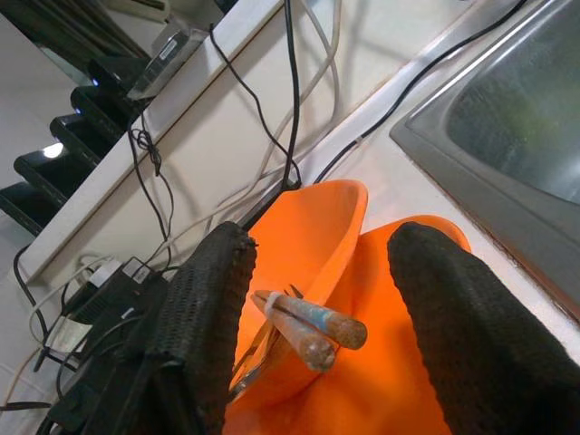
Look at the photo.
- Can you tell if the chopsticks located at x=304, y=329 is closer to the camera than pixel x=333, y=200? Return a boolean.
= True
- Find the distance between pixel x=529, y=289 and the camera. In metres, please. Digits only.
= 0.152
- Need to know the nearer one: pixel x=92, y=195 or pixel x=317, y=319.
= pixel x=317, y=319
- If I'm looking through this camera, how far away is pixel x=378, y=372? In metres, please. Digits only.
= 0.172
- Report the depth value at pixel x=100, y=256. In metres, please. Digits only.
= 0.656
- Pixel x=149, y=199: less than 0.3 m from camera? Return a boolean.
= False
